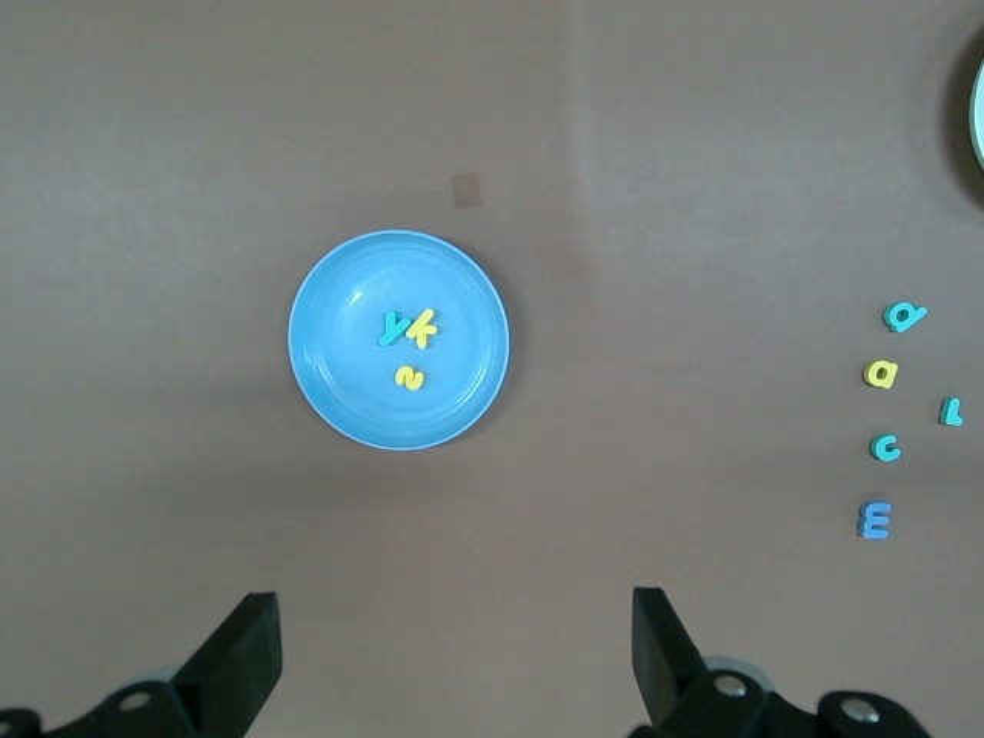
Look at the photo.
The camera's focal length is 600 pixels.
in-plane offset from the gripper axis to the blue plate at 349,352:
Left 0.126m, up 0.049m.
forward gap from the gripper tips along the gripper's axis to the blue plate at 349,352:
0.392m.
